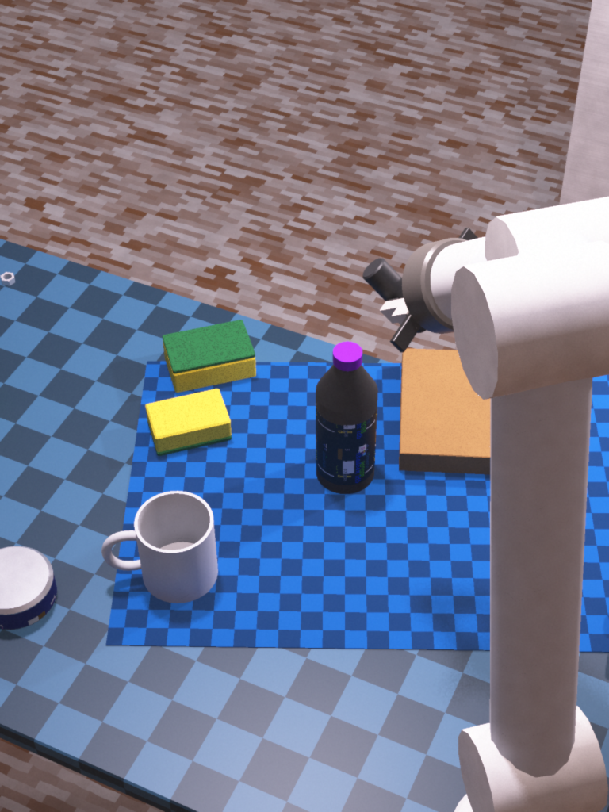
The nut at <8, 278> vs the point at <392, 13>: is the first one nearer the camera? yes
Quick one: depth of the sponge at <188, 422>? about 1.50 m
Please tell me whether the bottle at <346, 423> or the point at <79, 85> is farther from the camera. the point at <79, 85>
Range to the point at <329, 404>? about 1.38 m
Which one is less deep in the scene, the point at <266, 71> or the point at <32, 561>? the point at <32, 561>
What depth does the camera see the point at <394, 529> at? about 1.43 m
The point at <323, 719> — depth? about 1.28 m
